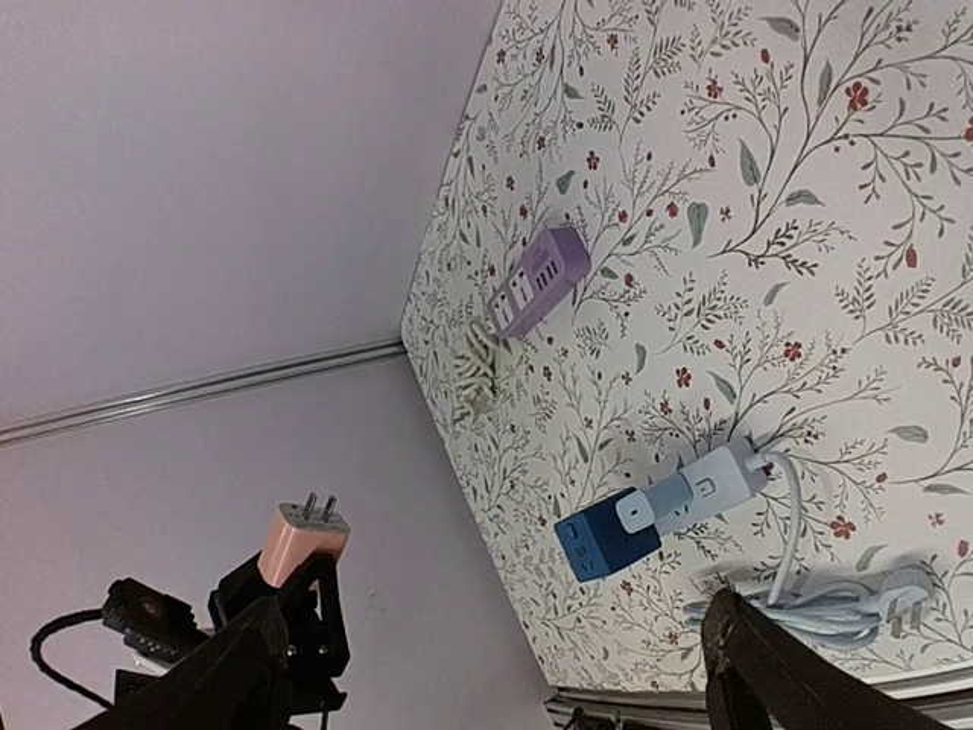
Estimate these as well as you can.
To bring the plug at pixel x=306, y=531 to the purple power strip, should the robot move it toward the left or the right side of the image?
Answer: right
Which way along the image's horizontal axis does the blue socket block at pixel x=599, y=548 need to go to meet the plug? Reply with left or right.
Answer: left
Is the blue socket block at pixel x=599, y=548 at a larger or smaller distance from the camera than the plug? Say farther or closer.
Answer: farther
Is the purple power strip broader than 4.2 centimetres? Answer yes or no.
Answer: yes
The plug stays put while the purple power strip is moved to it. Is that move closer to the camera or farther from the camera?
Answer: closer
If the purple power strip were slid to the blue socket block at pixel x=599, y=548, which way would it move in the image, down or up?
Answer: down
